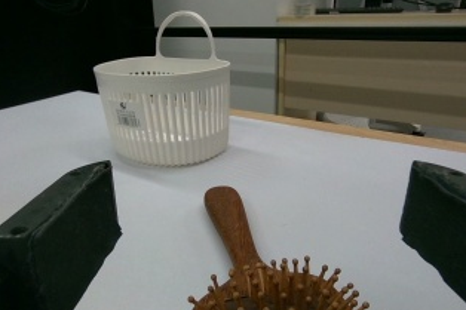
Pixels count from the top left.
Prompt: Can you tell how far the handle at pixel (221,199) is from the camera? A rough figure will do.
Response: 258 millimetres.

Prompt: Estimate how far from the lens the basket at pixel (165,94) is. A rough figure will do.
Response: 313 millimetres.

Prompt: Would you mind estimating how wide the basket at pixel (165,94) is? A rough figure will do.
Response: 138 millimetres.

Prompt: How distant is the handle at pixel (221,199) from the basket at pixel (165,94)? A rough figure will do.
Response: 123 millimetres.

